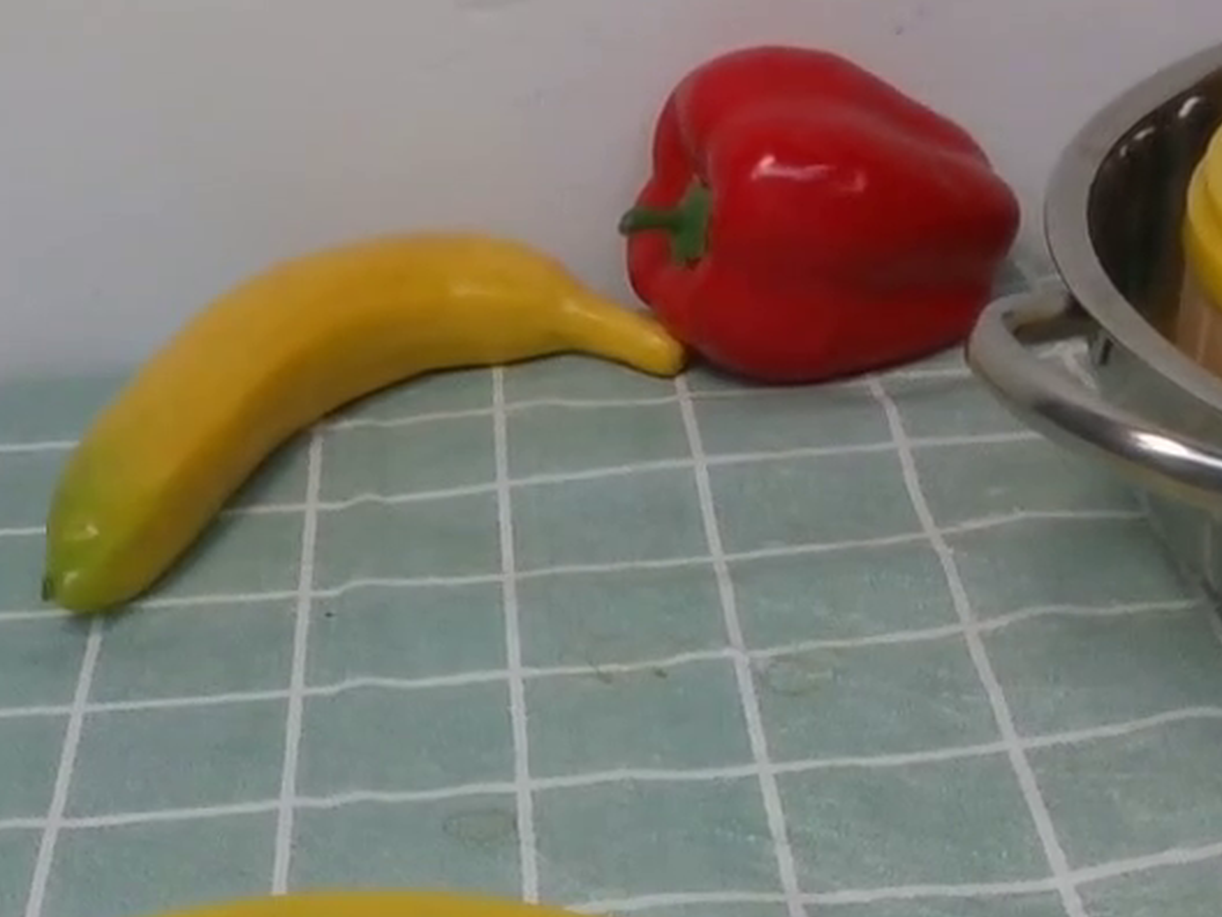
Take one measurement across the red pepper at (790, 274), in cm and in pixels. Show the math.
Physical span ≈ 7.7 cm
Opposite edges: (739, 377), (885, 85)
Apparent span = sqrt((885 - 739)^2 + (377 - 85)^2) = 326 px
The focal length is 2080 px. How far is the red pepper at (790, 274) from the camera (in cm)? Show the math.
Distance from the camera = focal length * physical span / apparent span = 2080 * 7.7 / 326 = 49.1 cm
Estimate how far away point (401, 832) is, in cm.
40.2
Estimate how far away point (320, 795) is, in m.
0.414
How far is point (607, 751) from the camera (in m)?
0.417
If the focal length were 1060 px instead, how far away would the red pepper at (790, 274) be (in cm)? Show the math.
Distance from the camera = focal length * physical span / apparent span = 1060 * 7.7 / 326 = 25.0 cm
